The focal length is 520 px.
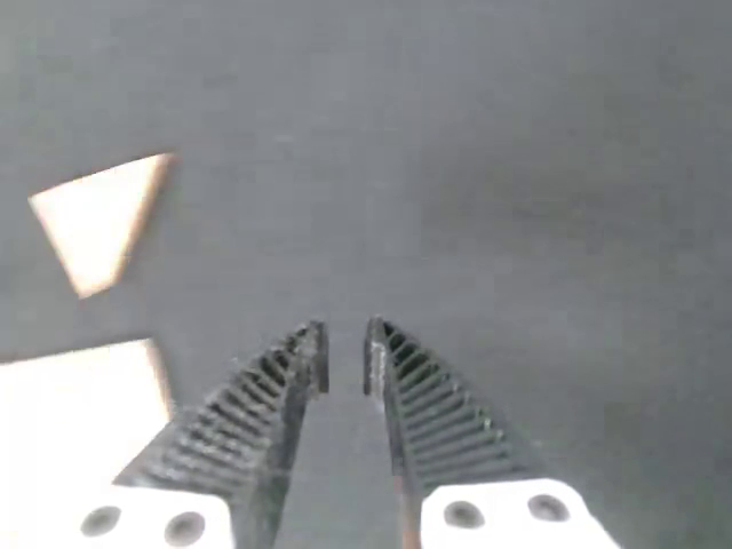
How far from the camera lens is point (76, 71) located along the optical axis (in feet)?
0.531

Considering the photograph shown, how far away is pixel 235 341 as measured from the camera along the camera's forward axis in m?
0.175

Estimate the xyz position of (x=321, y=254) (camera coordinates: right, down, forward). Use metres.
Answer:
(-0.012, -0.004, 0.168)

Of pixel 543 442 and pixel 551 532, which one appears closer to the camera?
pixel 551 532

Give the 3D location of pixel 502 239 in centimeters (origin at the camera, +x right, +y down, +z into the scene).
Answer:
(4.6, -0.9, 16.5)

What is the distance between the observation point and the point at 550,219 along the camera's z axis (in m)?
0.163

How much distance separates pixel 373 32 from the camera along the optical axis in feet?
0.513

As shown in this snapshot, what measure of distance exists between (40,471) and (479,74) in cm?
20.1

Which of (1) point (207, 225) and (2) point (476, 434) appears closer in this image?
(2) point (476, 434)

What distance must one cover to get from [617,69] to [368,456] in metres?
0.147

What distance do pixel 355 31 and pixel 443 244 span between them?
0.230ft

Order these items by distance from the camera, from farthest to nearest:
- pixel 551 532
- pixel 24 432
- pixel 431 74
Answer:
pixel 24 432 > pixel 431 74 > pixel 551 532

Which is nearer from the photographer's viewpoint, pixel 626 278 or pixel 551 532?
pixel 551 532

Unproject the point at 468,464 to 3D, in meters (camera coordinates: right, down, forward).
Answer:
(0.017, 0.032, 0.084)

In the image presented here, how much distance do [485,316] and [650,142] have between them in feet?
0.238

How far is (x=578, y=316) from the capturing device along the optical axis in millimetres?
168

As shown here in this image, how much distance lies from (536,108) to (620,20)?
3.4cm

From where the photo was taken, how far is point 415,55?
0.157 metres

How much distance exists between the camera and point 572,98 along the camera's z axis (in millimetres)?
157

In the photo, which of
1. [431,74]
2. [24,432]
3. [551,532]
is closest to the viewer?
[551,532]

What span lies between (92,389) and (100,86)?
3.92 inches

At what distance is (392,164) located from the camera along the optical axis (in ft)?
0.534

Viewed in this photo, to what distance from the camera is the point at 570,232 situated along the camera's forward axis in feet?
0.538
